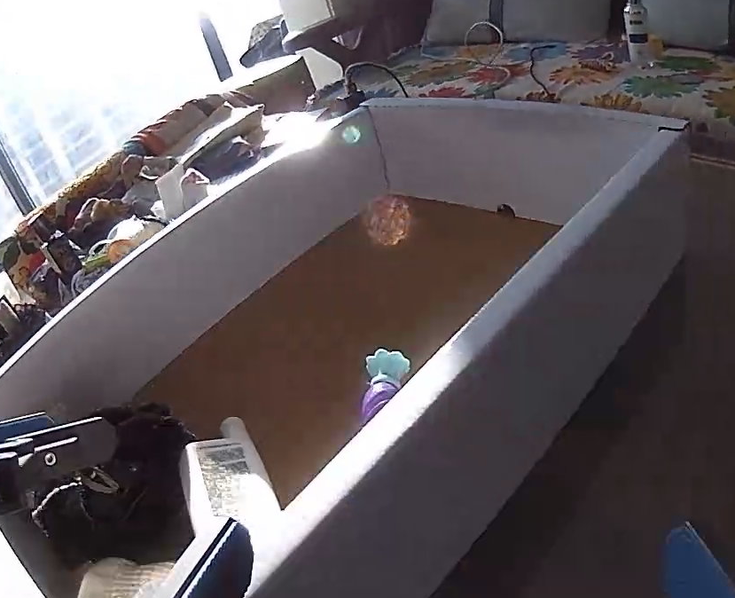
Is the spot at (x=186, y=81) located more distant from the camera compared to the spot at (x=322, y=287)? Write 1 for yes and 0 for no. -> 1
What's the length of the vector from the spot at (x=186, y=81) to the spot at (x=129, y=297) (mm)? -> Around 3216 mm.
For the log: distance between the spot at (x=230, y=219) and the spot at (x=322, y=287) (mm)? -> They're about 96 mm apart.
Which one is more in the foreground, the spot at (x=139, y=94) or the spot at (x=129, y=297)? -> the spot at (x=129, y=297)
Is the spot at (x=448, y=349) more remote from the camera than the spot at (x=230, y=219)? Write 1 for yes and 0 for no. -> 0
